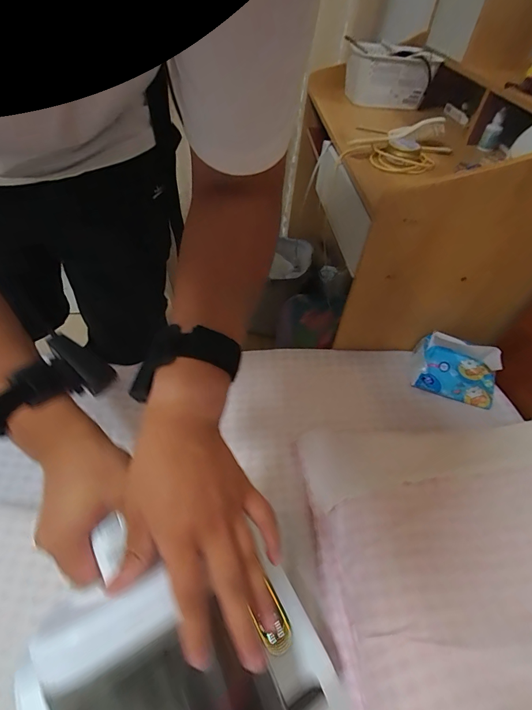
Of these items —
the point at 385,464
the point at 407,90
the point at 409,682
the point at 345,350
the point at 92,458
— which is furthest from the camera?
the point at 407,90

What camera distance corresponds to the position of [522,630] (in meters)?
0.350

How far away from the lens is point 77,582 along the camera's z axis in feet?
0.883

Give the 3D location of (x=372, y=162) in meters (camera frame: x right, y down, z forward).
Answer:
(0.188, -0.339, 0.624)

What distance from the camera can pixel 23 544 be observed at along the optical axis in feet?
1.471

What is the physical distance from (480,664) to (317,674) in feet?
0.504

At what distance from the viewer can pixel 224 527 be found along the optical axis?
9.84 inches

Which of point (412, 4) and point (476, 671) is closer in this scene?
point (476, 671)

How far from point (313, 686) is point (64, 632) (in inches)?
9.84

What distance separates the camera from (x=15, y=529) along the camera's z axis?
0.455 m

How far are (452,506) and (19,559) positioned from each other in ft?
1.743

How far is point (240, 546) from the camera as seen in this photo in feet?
0.836

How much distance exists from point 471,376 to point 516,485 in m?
0.222

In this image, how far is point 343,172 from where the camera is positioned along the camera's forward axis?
2.054 feet

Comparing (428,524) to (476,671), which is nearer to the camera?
(476,671)

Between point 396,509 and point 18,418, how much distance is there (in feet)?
1.318

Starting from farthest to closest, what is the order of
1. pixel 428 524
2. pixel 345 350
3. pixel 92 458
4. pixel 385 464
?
pixel 345 350 → pixel 385 464 → pixel 428 524 → pixel 92 458

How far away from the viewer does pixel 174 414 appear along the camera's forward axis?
0.882ft

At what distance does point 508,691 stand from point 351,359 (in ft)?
1.502

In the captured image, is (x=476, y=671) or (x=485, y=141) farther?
(x=485, y=141)

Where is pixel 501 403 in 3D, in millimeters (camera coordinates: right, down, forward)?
(413, 85, 621)

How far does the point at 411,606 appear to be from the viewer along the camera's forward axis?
35.2 centimetres

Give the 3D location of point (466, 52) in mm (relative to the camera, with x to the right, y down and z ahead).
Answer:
(421, -634, 744)
